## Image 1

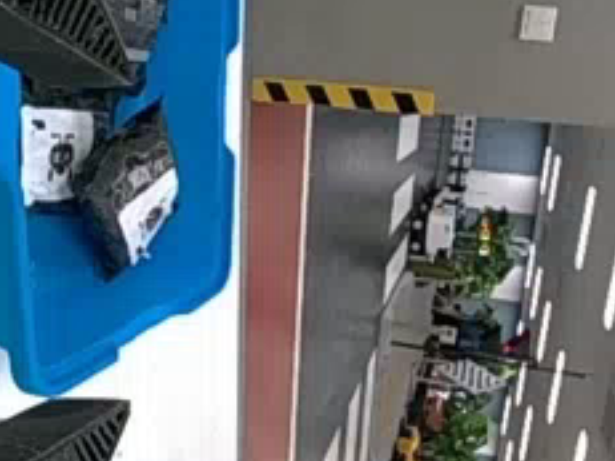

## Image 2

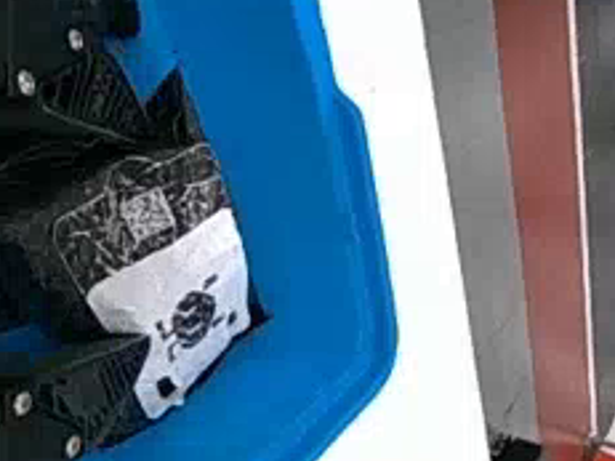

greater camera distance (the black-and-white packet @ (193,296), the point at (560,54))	the point at (560,54)
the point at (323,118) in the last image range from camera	0.2 m
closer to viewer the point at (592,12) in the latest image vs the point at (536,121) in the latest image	the point at (536,121) in the latest image
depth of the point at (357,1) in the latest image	0.3 m
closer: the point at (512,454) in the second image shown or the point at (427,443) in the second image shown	the point at (427,443) in the second image shown
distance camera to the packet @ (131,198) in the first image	0.4 m
